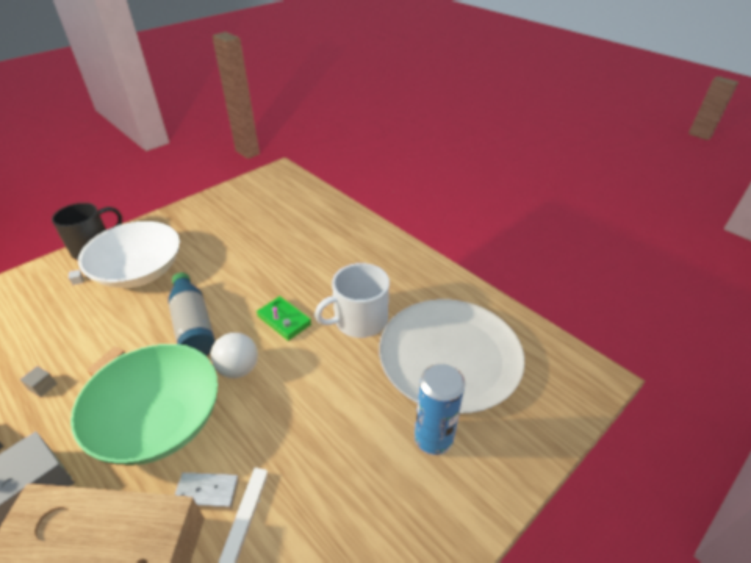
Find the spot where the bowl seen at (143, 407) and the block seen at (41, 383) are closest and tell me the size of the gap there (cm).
About 9.2 centimeters
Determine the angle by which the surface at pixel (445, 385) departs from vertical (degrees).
About 90 deg
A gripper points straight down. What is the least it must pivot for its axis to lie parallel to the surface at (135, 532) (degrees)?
About 90 deg
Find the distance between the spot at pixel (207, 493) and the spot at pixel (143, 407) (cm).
About 17.9 centimeters
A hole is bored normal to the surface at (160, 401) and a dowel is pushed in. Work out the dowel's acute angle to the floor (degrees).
About 88 deg
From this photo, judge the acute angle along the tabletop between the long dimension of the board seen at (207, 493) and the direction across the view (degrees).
About 3 deg
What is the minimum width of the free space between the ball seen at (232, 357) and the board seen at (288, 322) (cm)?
About 5.6 centimeters
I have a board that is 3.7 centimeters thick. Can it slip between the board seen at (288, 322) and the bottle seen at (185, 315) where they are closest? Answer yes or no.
Yes
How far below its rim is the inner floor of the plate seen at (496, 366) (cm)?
About 1.5 centimeters
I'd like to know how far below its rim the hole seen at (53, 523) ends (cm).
About 0.6 centimeters
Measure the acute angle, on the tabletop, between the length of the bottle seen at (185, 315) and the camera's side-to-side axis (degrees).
About 66 deg
